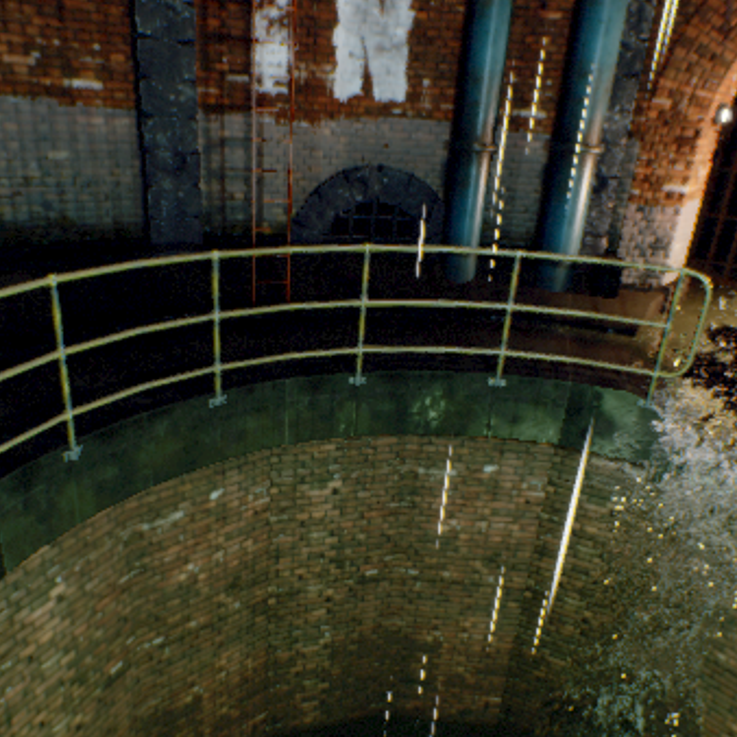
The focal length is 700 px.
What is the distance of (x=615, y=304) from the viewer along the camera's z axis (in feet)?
30.6

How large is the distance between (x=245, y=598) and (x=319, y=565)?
3.00 feet

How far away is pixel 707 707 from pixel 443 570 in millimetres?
3190

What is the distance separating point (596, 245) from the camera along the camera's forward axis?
969cm

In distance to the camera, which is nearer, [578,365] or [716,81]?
[578,365]

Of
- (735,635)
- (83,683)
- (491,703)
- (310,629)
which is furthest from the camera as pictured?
(491,703)

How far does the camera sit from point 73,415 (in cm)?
494

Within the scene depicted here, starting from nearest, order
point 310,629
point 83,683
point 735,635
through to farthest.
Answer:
point 83,683 → point 735,635 → point 310,629

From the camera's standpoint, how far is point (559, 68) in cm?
934

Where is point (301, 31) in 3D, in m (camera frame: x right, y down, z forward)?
(-0.83, -4.03, 8.93)

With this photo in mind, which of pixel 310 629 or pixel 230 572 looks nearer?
pixel 230 572

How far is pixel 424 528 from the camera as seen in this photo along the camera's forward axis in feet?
26.4

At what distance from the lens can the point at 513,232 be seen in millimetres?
10037

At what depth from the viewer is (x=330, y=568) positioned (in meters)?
7.89

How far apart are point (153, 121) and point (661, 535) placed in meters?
7.33

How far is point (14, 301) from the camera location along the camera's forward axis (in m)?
7.42

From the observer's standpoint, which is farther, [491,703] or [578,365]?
[491,703]

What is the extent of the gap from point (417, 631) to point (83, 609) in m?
4.30

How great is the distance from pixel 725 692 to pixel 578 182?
6.17 metres

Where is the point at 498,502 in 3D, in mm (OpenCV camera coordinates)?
(1463, 1562, 7878)

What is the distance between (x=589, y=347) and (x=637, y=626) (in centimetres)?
323

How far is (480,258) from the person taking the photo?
10080 mm

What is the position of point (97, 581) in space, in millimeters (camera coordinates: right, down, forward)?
(-2401, 1892, 5911)
